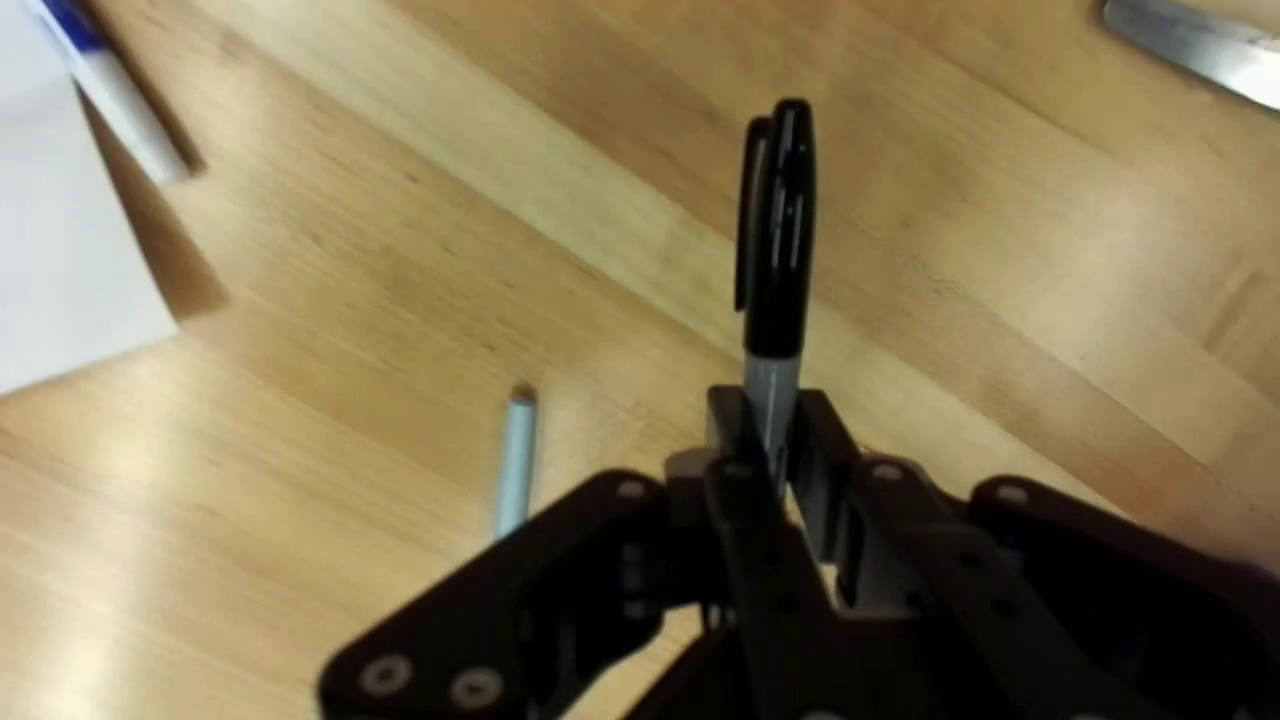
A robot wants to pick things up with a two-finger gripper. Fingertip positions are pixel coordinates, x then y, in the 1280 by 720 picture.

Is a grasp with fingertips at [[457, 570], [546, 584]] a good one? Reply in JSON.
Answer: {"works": false, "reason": "misses"}

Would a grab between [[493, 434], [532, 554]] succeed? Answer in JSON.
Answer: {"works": false, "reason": "finger_hits_object"}

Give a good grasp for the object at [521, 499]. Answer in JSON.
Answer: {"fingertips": [[465, 451], [570, 464]]}

